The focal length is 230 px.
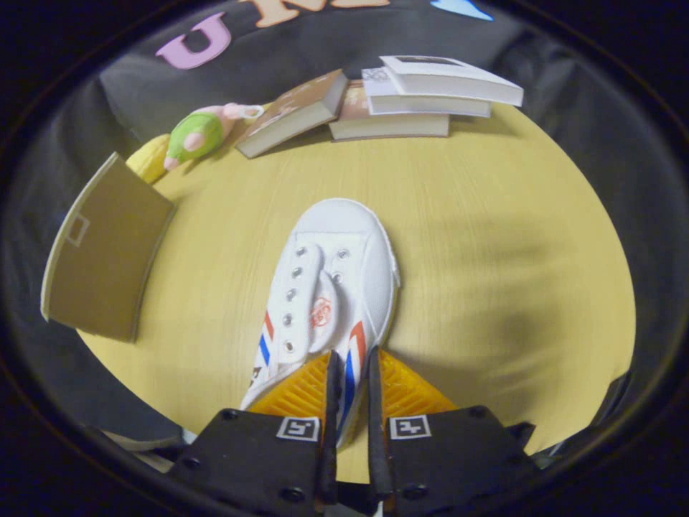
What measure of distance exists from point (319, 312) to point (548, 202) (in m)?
0.276

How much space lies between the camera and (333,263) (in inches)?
6.66

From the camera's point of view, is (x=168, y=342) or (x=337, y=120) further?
(x=337, y=120)

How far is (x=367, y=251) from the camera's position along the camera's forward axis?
6.52 inches

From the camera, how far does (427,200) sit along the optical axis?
221 mm

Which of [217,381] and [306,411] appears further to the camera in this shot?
[217,381]

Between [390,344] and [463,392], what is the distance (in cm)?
7.8

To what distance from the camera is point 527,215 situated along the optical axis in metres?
0.185

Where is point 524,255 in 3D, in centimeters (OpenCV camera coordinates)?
(16.3, -0.5, 16.9)

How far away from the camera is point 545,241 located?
0.168 meters

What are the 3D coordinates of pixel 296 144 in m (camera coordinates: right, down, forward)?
(-0.077, -0.203, 0.322)

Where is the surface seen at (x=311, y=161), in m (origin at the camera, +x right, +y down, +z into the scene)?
(-0.045, -0.150, 0.290)

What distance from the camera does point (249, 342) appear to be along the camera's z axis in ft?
0.653

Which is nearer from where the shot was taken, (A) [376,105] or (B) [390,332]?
(B) [390,332]

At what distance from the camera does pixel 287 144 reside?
1.078 feet

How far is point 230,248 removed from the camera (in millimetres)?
255

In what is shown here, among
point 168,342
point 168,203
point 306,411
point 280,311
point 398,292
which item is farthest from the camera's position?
point 168,203

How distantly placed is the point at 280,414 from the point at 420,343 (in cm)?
12.4

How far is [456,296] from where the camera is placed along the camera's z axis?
0.173 m

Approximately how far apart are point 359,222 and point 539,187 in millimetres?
230

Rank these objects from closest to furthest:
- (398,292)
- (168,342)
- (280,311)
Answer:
(280,311)
(398,292)
(168,342)

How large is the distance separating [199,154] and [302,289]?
440 mm

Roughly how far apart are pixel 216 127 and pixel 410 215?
0.424 metres
